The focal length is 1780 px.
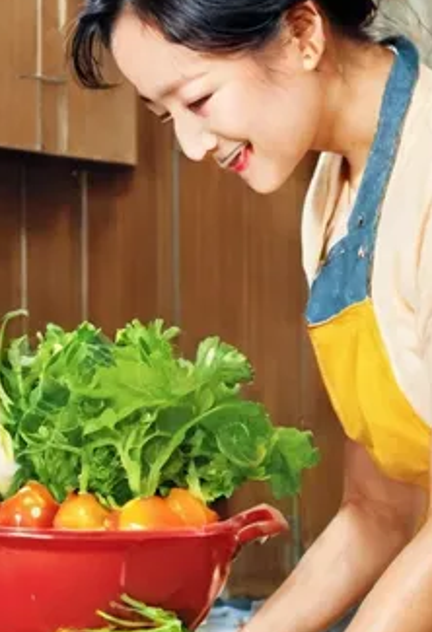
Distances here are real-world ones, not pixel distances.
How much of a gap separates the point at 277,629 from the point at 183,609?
0.18 metres

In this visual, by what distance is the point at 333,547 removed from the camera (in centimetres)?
175

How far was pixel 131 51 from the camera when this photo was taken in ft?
5.02

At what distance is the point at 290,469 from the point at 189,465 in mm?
165

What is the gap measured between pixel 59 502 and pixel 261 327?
219cm

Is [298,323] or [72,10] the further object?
[298,323]

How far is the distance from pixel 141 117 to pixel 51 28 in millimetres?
680

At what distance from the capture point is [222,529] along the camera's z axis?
4.99 ft

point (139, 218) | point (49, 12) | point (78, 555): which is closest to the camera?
point (78, 555)

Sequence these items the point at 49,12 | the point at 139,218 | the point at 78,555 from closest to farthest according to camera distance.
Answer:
the point at 78,555
the point at 49,12
the point at 139,218

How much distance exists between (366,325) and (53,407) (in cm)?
30

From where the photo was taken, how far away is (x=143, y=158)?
367cm

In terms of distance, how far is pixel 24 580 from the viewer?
1454 mm

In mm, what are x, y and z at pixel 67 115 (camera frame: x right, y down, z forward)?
(-257, -345, 3062)

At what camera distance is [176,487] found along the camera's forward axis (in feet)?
5.35

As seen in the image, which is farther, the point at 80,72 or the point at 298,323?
the point at 298,323

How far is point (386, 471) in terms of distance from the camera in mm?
1660

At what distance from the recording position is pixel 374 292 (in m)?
1.54

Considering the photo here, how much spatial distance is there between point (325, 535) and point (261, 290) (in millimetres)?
1998

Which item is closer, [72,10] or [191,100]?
[191,100]

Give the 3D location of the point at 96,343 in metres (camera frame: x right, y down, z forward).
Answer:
(-0.12, 0.03, 1.71)

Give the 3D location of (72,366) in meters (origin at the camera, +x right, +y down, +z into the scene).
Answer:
(-0.13, 0.05, 1.63)

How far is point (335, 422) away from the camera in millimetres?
3711
